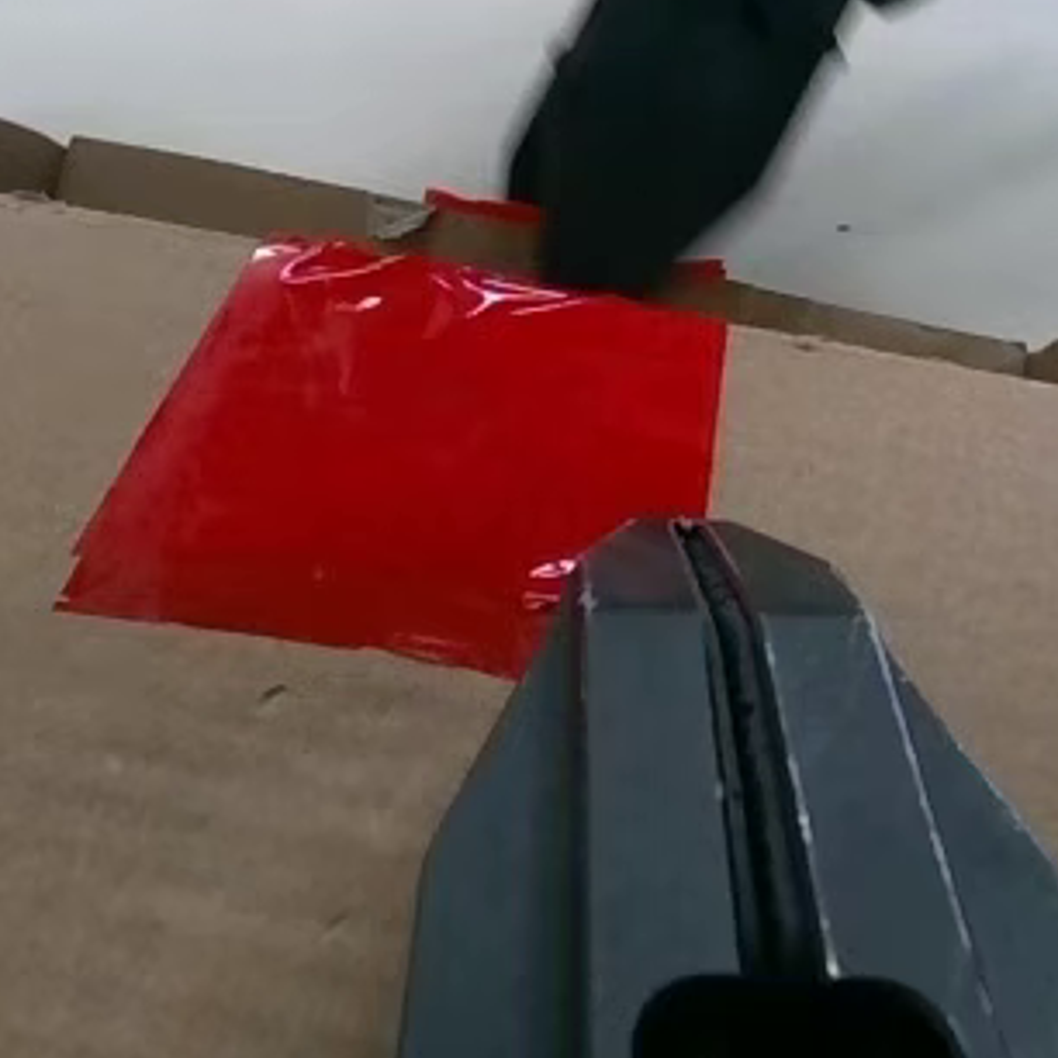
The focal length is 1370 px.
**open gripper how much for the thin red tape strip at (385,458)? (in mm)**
47 mm

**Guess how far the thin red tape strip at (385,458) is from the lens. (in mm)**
114 mm

